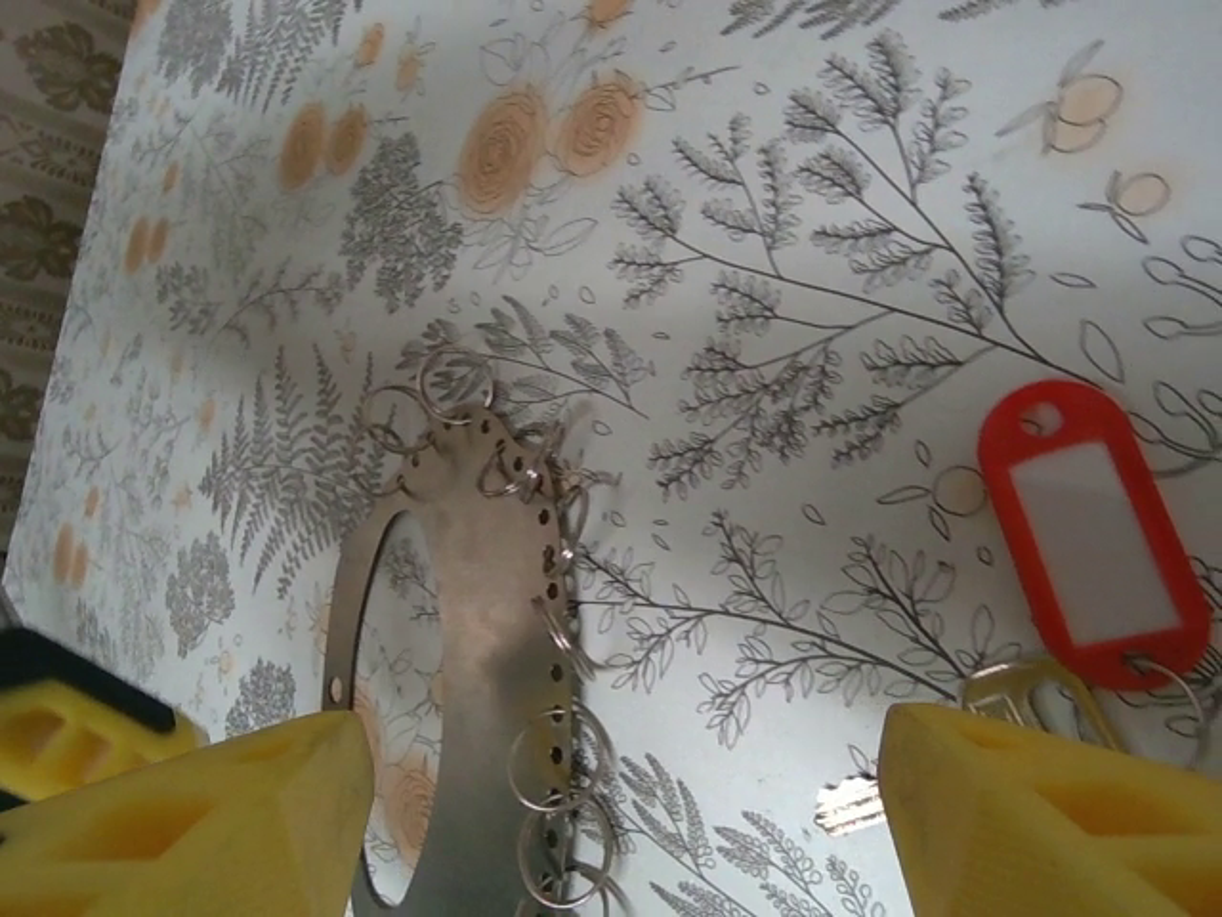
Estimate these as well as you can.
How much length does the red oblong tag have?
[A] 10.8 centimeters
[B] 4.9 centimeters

[B]

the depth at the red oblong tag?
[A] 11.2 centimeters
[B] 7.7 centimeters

[A]

